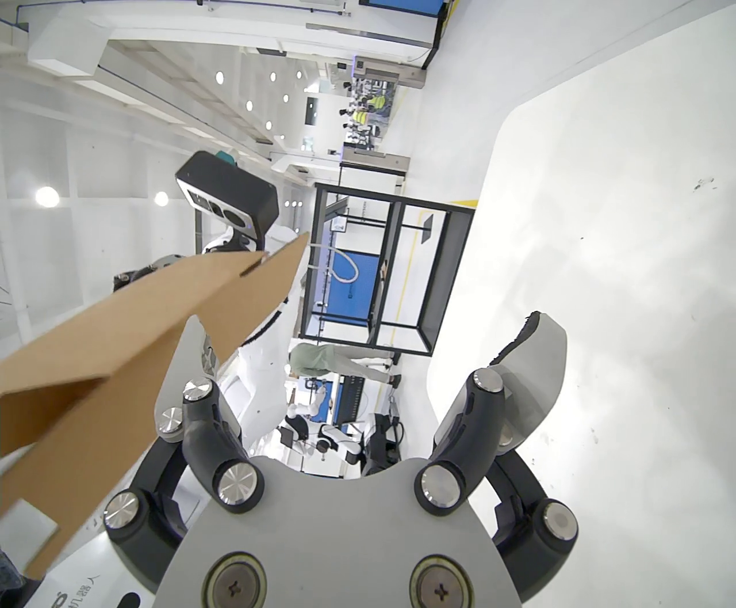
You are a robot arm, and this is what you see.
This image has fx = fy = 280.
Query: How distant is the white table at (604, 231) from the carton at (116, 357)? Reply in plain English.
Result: That's roughly 0.39 meters.
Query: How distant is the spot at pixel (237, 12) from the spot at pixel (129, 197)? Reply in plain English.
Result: That's roughly 2.51 meters.
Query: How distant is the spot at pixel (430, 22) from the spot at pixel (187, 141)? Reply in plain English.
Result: That's roughly 3.85 meters.
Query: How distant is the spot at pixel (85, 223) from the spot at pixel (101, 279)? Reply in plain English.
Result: That's roughly 0.67 meters.
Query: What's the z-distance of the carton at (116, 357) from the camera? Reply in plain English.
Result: Maybe 0.13 meters.
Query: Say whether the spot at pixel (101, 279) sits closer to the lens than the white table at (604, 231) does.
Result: no
